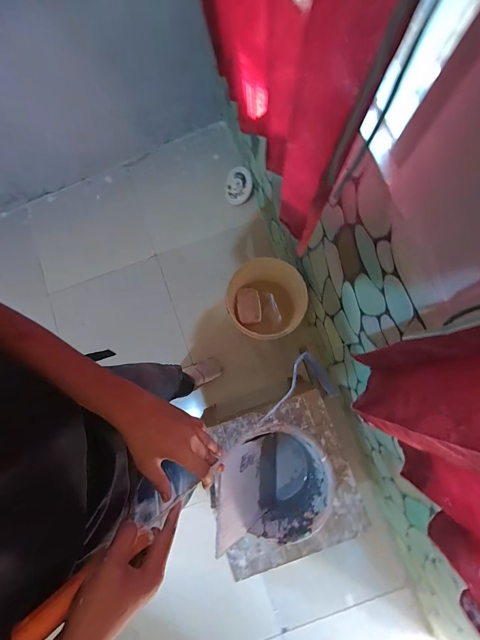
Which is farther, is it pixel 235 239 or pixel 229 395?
pixel 235 239

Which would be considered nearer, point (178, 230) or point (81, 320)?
point (81, 320)

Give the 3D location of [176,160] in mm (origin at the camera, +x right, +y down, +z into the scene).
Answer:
(-364, -912, 1658)

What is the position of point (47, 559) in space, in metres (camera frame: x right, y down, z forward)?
(-0.179, 0.223, 0.271)

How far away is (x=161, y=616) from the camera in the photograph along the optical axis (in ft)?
4.636

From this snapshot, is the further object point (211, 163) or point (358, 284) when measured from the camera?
point (211, 163)

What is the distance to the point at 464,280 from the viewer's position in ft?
1.470

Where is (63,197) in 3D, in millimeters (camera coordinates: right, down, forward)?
(-1000, -691, 1644)

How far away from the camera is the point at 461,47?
1.103 ft

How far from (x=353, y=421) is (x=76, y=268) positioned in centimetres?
161.4

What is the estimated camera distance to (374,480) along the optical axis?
119.9 cm

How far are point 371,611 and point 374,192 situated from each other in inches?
63.99

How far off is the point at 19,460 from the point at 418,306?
1.975 ft

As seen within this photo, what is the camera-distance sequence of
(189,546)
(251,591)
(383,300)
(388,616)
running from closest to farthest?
1. (383,300)
2. (388,616)
3. (251,591)
4. (189,546)

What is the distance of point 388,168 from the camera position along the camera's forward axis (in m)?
0.485

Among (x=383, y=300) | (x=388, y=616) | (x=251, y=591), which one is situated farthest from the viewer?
(x=251, y=591)

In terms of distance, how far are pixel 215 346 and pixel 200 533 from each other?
1049 millimetres

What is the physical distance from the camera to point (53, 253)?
1588mm

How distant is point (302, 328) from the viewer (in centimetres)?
139.5

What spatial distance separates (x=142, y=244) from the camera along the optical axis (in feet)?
5.364

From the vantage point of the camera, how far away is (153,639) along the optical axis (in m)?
1.351

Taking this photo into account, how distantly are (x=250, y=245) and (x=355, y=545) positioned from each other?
5.285ft

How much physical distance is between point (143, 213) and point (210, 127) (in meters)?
0.640
